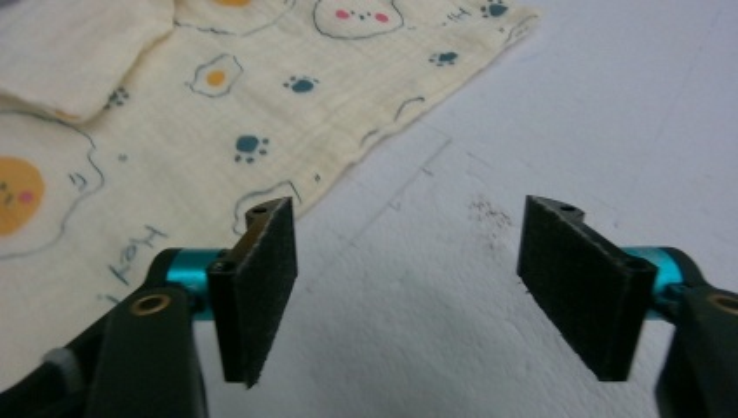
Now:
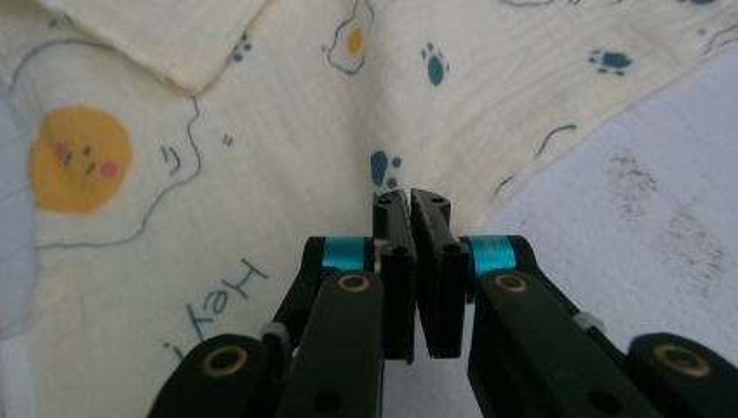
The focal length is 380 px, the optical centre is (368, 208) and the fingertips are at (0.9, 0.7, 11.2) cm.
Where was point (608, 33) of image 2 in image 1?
[440, 43]
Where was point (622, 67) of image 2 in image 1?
[452, 59]
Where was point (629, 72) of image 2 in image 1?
[457, 61]
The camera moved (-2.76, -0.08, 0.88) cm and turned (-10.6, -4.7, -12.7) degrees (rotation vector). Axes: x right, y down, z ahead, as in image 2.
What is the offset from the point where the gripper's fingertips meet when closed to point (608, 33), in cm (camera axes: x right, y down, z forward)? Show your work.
Same point in image 1: (440, 43)
Lens distortion: small
Without the rotation = (440, 43) rotated by (10.6, 4.7, 12.7) degrees = (530, -27)
Parallax in x = 530 - 608 = -78 px
Pixels from centre = 530 - 368 = 162 px
Depth = (focal length × move right - pixels from centre × move ahead) / parallax = (380 × (-2.76) - 162 × 0.88) / (-78) = (-1048.8 - 142.56) / (-78) = -1191.36 / (-78) = 15.3 cm
Right of the camera = (x - centre x) × depth / focal length = (608 - 368) × 15.3 / 380 = 9.7 cm
Down from the camera = (y - centre y) × depth / focal length = (33 - 208) × 15.3 / 380 = -7.0 cm
From the fingertips = (right, down, depth) - fingertips = (9.7, -7.0, 15.3) - (0.9, 0.7, 11.2) = (8.8, -7.7, 4.1) cm
Between the fingers? no
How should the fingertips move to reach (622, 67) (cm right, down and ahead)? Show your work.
Same point in image 1: (452, 59)
Lens distortion: small
Without the rotation = (452, 59) rotated by (10.6, 4.7, 12.7) degrees = (538, -5)
Parallax in x = 538 - 622 = -84 px
Pixels from centre = 538 - 368 = 170 px
Depth = (focal length × move right - pixels from centre × move ahead) / parallax = (380 × (-2.76) - 170 × 0.88) / (-84) = (-1048.8 - 149.6) / (-84) = -1198.4 / (-84) = 14.3 cm
Right of the camera ≈ 9.7 cm
Down from the camera ≈ -5.4 cm
From the fingertips = (right, down, depth) - fingertips = (9.7, -5.4, 14.3) - (0.9, 0.7, 11.2) = (8.8, -6.1, 3.1) cm
Between the fingers? no
